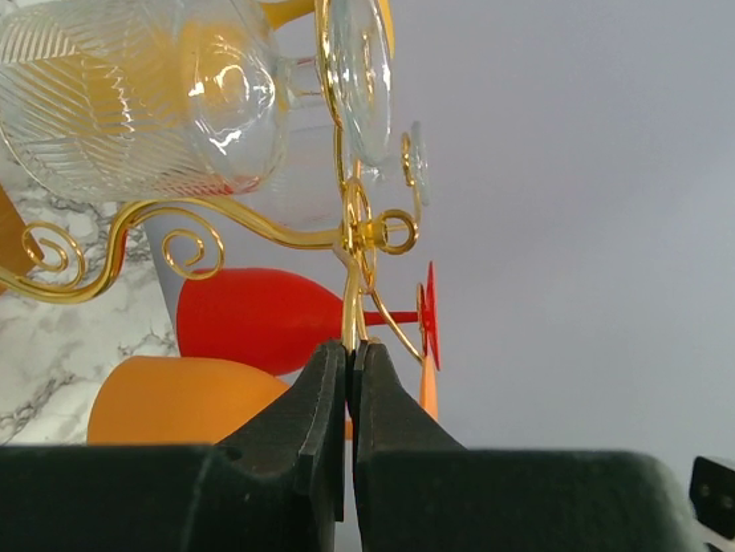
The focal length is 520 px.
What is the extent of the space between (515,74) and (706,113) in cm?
16.4

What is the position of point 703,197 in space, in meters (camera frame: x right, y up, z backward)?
(0.302, 0.071, -0.458)

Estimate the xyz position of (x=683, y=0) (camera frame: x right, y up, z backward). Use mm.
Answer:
(253, 220, -411)

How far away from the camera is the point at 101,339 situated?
51.5 centimetres

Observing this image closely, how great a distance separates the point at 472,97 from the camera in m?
0.486

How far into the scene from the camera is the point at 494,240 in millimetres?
525

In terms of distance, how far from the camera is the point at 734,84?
0.420m

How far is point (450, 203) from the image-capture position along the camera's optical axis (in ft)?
1.720

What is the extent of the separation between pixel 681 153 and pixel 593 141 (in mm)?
74

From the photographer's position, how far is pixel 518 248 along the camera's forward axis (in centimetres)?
52.2

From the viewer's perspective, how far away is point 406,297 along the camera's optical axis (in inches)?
22.62

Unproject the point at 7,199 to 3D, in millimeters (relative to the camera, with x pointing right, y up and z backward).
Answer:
(-278, 59, -405)

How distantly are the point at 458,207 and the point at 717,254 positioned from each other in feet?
0.800

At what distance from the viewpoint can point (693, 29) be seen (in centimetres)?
41.6

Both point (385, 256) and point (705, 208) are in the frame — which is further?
point (385, 256)

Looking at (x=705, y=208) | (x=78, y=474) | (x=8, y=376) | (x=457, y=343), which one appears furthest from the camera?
(x=457, y=343)

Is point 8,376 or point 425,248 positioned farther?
point 425,248

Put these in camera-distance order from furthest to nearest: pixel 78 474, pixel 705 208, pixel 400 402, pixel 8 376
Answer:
1. pixel 705 208
2. pixel 8 376
3. pixel 400 402
4. pixel 78 474

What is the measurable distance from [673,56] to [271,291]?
38.0 centimetres

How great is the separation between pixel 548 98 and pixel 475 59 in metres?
0.075

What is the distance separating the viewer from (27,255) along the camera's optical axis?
0.417 metres

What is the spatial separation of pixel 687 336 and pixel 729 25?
280 millimetres

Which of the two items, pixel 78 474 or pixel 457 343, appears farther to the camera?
pixel 457 343
